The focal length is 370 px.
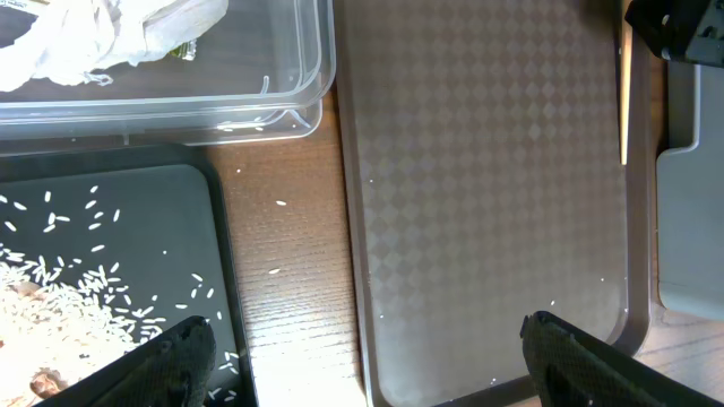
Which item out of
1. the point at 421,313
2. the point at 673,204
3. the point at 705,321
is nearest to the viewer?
the point at 421,313

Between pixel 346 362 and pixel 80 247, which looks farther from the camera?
pixel 346 362

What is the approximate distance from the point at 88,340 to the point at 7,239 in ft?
0.24

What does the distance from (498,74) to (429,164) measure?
99 millimetres

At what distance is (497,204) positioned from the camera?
0.31 m

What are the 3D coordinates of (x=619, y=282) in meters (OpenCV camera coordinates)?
(0.252, 0.077, 0.361)

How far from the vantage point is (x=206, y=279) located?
0.24 m

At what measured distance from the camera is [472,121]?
0.30 metres

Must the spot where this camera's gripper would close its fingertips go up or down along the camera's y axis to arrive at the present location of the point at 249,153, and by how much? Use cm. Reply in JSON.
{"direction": "up", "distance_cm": 6.8}

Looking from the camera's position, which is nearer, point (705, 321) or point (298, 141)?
point (298, 141)

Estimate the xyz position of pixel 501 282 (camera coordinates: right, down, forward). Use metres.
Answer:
(0.117, 0.067, 0.316)

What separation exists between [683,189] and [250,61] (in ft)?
1.33

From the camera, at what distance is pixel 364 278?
10.80 inches

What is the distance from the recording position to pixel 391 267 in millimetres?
281

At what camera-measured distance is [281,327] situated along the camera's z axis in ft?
0.85

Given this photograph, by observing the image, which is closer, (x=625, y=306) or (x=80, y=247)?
(x=80, y=247)

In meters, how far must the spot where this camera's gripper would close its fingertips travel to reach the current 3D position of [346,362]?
0.20

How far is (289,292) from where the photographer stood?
0.26 metres

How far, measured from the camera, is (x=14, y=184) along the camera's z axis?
0.20m

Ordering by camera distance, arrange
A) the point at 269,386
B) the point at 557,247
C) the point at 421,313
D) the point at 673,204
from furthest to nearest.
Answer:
the point at 673,204
the point at 557,247
the point at 421,313
the point at 269,386

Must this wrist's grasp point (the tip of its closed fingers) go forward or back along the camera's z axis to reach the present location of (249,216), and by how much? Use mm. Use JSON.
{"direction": "forward", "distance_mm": 151}

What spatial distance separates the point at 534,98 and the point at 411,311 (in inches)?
8.20

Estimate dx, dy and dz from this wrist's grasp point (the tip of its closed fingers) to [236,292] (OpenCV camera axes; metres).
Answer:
(-0.085, 0.025, 0.150)

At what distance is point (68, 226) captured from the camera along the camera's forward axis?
0.21 meters

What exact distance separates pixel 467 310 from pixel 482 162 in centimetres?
12.4

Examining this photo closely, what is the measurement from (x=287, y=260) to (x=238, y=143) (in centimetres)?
8.6

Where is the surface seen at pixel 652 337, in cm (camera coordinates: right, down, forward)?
(30.4, 14.1, 38.5)
